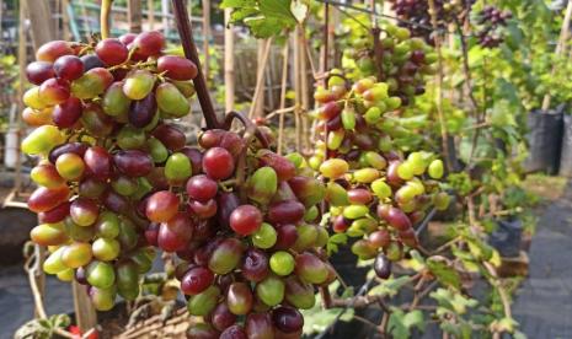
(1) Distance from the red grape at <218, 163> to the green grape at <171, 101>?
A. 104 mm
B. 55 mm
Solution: B
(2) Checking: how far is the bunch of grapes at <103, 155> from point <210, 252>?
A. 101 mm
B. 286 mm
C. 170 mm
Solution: A
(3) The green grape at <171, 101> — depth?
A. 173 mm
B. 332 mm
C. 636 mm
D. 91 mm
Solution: C
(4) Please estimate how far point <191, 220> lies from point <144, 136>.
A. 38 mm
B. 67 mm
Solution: B
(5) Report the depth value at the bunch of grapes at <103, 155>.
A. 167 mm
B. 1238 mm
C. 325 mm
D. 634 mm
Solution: D
